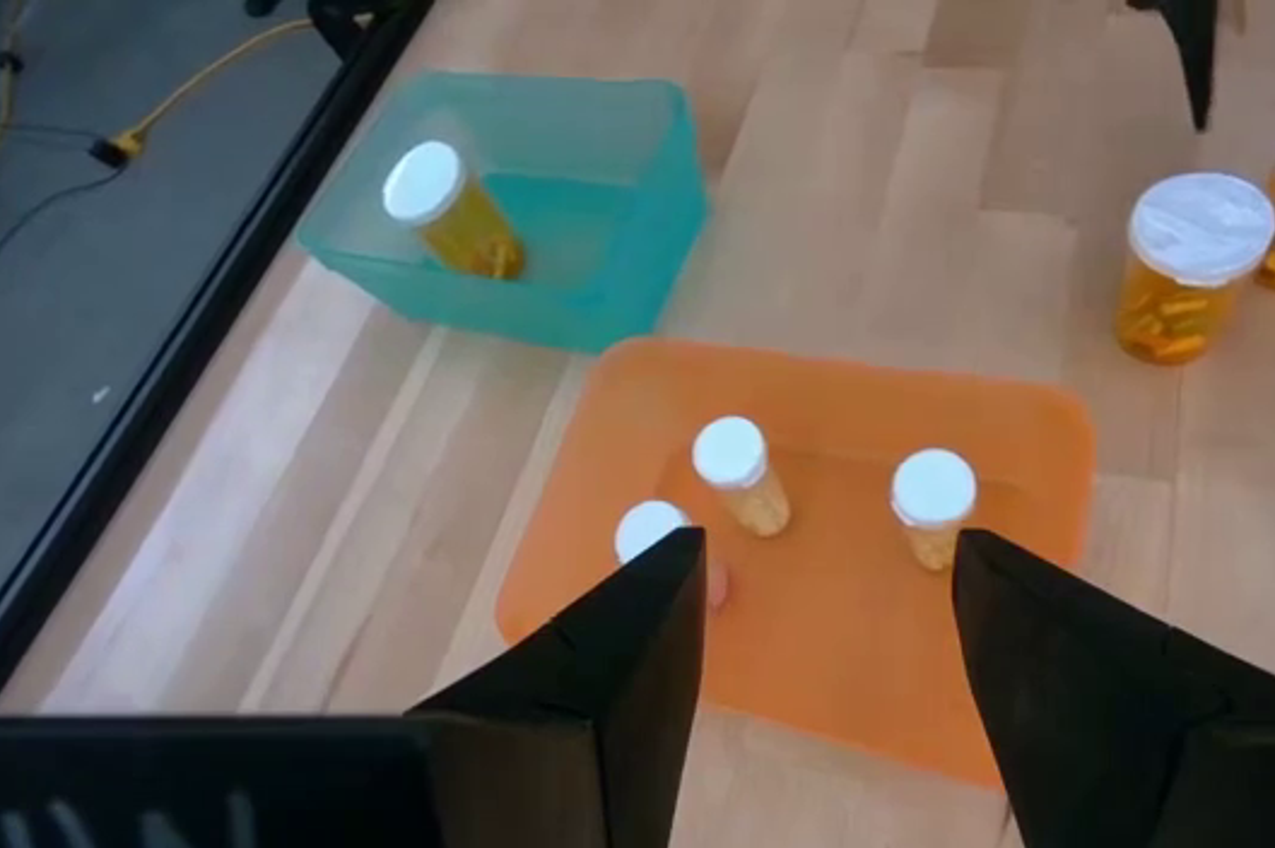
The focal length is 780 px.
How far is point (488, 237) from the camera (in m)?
0.41
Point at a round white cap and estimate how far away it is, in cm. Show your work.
Location: (929, 497)
Endpoints: (892, 487), (974, 487)
Size in the image = 974 - 892 = 82 px
Physical size ≈ 2.6 cm
Distance from the camera = focal length × physical size / size in the image = 780 × 2.6 / 82 = 24.7 cm
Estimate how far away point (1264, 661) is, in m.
0.27
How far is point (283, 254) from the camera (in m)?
0.50
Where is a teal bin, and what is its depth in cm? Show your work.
Location: (574, 143)
Endpoints: (315, 204), (703, 218)
Size in the image = √((703 - 315)² + (218 - 204)²) = 388 px
Physical size ≈ 20.1 cm
Distance from the camera = focal length × physical size / size in the image = 780 × 20.1 / 388 = 40.4 cm
